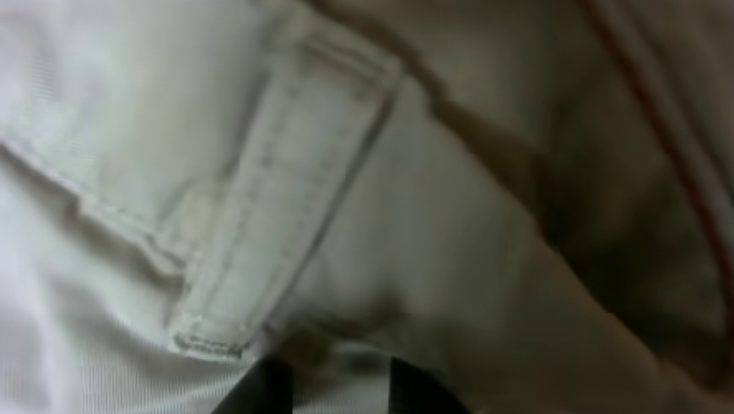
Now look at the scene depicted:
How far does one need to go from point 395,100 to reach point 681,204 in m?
0.047

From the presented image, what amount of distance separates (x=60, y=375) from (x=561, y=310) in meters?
0.098

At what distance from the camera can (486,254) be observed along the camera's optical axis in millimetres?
90

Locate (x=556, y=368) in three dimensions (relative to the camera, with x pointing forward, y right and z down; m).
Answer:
(0.090, 0.031, 0.026)

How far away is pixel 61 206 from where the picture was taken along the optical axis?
0.103 m

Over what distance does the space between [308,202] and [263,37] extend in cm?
2.9

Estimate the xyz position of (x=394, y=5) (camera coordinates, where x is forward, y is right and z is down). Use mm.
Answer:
(87, 4, -33)

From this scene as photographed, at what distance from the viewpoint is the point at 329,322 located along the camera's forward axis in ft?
0.316

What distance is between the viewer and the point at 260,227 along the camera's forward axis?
0.093 metres

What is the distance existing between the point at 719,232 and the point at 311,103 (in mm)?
66

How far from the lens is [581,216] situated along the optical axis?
0.296 ft

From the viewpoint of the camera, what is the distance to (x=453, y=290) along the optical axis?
91 mm

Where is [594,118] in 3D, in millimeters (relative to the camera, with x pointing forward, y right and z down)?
(86, 36, -14)

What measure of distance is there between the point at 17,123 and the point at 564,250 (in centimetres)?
10.4

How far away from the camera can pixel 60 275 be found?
0.104 m

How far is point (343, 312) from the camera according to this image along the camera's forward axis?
9.5 centimetres

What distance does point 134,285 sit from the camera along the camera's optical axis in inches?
4.00
